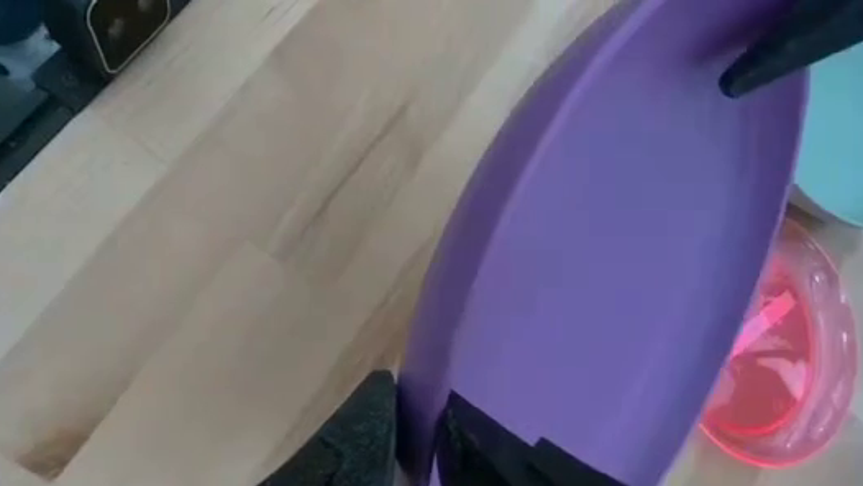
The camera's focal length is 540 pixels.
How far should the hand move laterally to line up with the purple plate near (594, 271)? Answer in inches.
right: 2.1 inches

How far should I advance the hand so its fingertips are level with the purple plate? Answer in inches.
about 1.6 inches

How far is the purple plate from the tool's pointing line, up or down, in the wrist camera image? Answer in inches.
up: 0.5 inches

